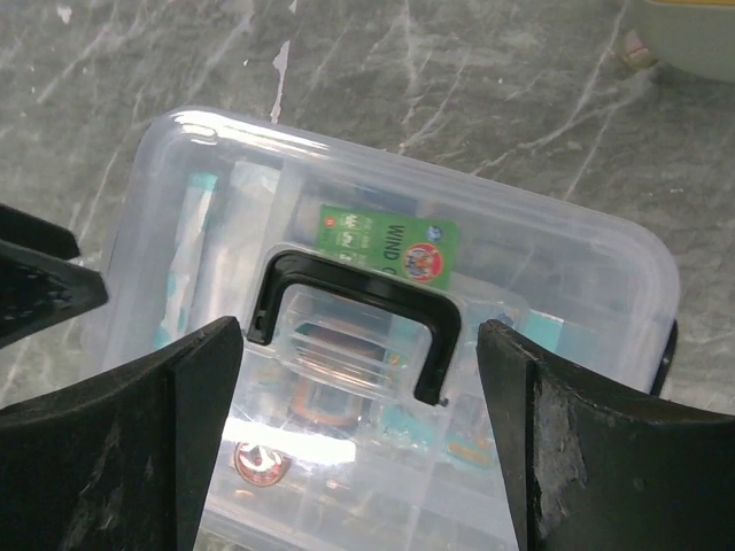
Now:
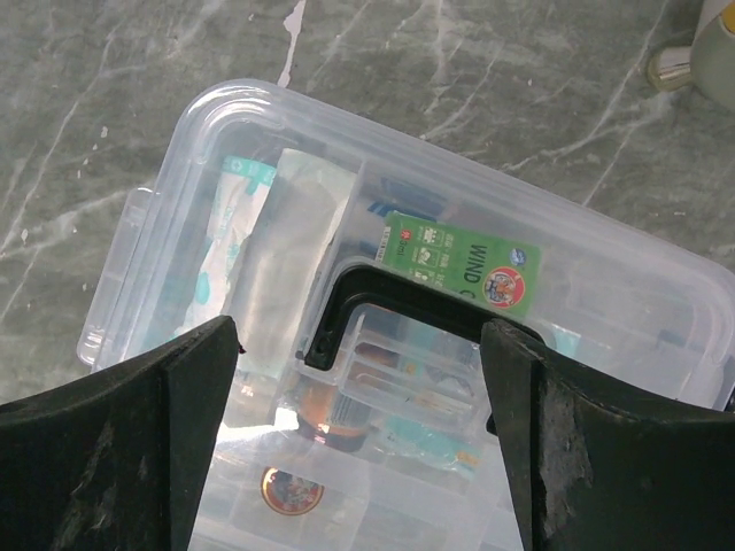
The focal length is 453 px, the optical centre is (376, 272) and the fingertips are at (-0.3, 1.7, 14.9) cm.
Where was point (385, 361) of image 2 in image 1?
[319, 335]
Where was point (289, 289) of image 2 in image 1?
[244, 279]
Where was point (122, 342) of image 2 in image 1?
[111, 333]
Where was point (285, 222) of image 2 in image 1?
[237, 223]
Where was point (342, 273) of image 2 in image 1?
[272, 258]
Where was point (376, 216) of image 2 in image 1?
[309, 209]
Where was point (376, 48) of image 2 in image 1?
[353, 72]
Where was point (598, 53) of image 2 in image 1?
[567, 43]
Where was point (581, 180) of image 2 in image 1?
[564, 168]
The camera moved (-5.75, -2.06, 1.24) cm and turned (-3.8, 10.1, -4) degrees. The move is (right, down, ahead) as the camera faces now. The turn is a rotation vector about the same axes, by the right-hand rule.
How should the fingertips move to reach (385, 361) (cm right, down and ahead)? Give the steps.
Same point in image 1: (319, 335)
Lens distortion: small
With the camera's turn undone = (319, 335) rotated by (3.8, -10.1, 4) degrees = (232, 299)
Shift in x = 232 − 385 = -153 px
Pixels from centre = 232 − 376 = -144 px
Depth = (focal length × move right − pixels from centre × move ahead) ÷ shift = (453 × (-5.75) − (-144) × 1.24) ÷ (-153) = (-2604.75 − (-178.56)) ÷ (-153) = -2426.19 ÷ (-153) = 15.9 cm
Right of the camera = (x − centre x) × depth ÷ focal length = (385 − 376) × 15.9 ÷ 453 = 0.3 cm
Down from the camera = (y − centre y) × depth ÷ focal length = (361 − 272) × 15.9 ÷ 453 = 3.1 cm
From the fingertips = (right, down, depth) − fingertips = (0.3, 3.1, 15.9) − (-0.3, 1.7, 14.9) = (0.6, 1.4, 1.0) cm
Between the fingers? maybe
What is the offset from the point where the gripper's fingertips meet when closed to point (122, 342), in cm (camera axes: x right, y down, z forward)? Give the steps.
Same point in image 1: (111, 333)
Lens distortion: small
With the camera's turn undone = (111, 333) rotated by (3.8, -10.1, 4) degrees = (-11, 285)
Shift in x = -11 − 122 = -133 px
Pixels from centre = -11 − 376 = -387 px
Depth = (focal length × move right − pixels from centre × move ahead) ÷ shift = (453 × (-5.75) − (-387) × 1.24) ÷ (-133) = (-2604.75 − (-479.88)) ÷ (-133) = -2124.87 ÷ (-133) = 16.0 cm
Right of the camera = (x − centre x) × depth ÷ focal length = (122 − 376) × 16.0 ÷ 453 = -9.0 cm
Down from the camera = (y − centre y) × depth ÷ focal length = (342 − 272) × 16.0 ÷ 453 = 2.5 cm
From the fingertips = (right, down, depth) − fingertips = (-9.0, 2.5, 16.0) − (-0.3, 1.7, 14.9) = (-8.7, 0.8, 1.1) cm
Between the fingers? no
